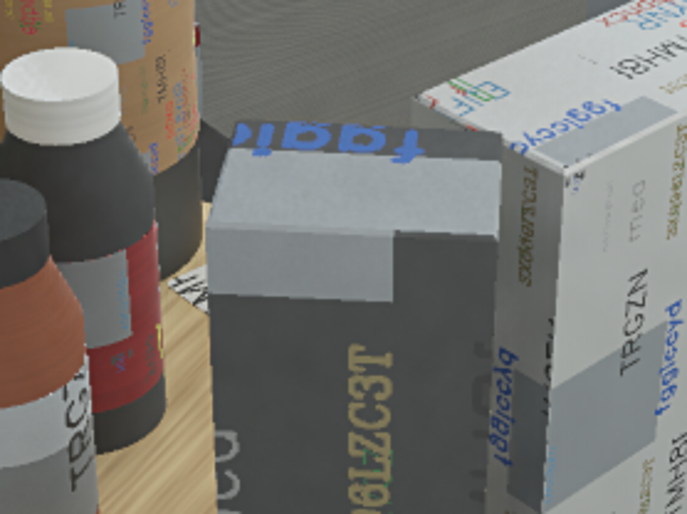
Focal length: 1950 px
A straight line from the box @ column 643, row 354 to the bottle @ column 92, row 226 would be 180 mm long.
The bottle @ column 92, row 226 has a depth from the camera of 519 mm.
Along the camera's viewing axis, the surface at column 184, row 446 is 562 mm out.
